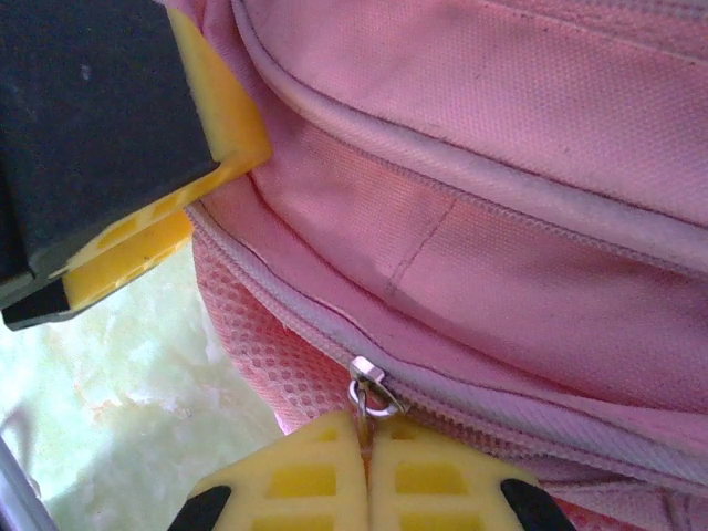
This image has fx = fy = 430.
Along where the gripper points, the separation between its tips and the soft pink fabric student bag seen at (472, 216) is 0.3 in.
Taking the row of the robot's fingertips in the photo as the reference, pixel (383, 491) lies below it.
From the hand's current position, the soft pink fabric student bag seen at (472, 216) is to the right.
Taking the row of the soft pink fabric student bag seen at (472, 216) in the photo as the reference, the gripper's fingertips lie below it.
